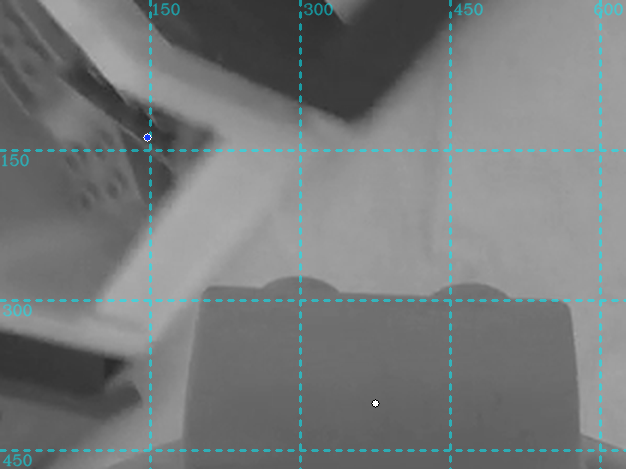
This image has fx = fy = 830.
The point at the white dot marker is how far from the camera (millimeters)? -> 64 mm.
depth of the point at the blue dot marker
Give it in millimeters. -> 297 mm.
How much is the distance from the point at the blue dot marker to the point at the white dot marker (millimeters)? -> 246 mm.
